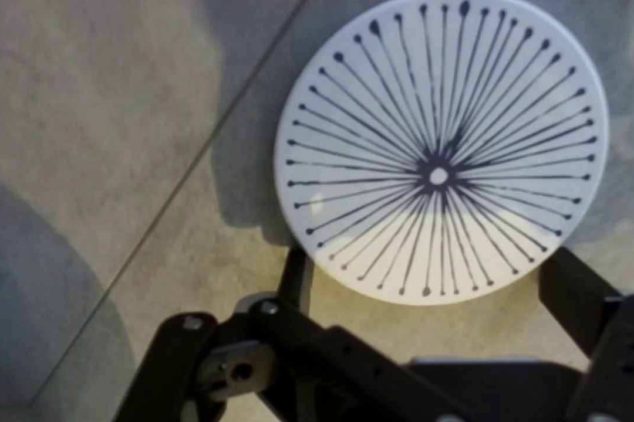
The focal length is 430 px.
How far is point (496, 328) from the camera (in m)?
0.172
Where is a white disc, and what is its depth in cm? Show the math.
Location: (441, 153)
Edge pixels: (274, 152), (607, 152)
Size in the image = 607 − 274 = 333 px
Physical size ≈ 10.0 cm
Distance = focal length × physical size / size in the image = 430 × 10.0 / 333 = 12.9 cm
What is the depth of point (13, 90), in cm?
13.2
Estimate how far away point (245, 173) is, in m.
0.142
